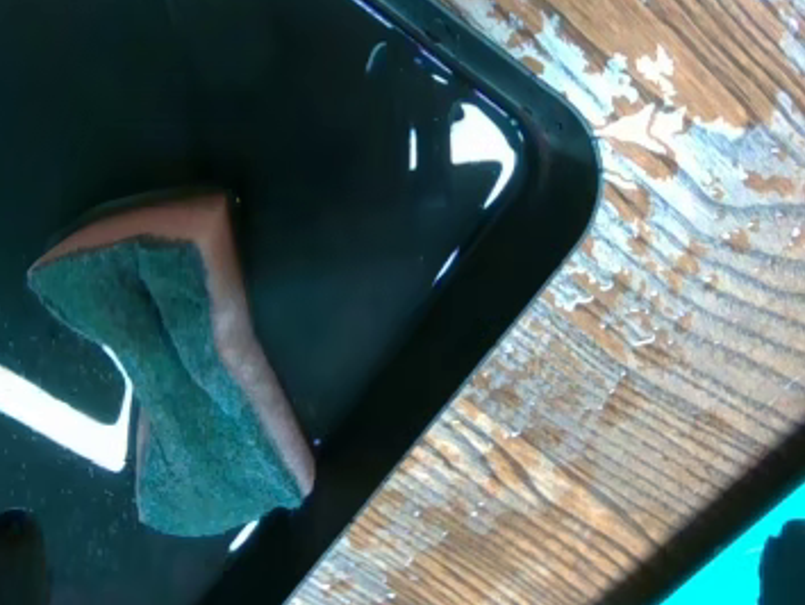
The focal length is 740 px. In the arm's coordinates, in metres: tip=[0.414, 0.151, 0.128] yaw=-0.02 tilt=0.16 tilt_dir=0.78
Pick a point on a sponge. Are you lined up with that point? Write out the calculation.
Sponge: pixel (189, 392)
Spot straight below the gripper: (354, 260)
Offset right in the picture: about -0.045 m
Offset up in the picture: about -0.026 m
Picture right, in the arm's axes = (cos(yaw), sin(yaw)) = (cos(-0.02), sin(-0.02)) = (1.000, -0.020)
Picture up, in the arm's axes = (-sin(yaw), cos(yaw)) = (0.020, 1.000)
Move = offset right * picture right + offset up * picture up = -0.045 * (1.000, -0.020) + (-0.026) * (0.020, 1.000) = (-0.046, -0.025) m
Goal = tip + move = (0.414, 0.151) + (-0.046, -0.025) = (0.368, 0.126) m
Length of the move = sqrt((-0.046)^2 + (-0.025)^2) = 0.052 m
Lined up (within 0.02 m)? 0.052 >= 0.02, so no
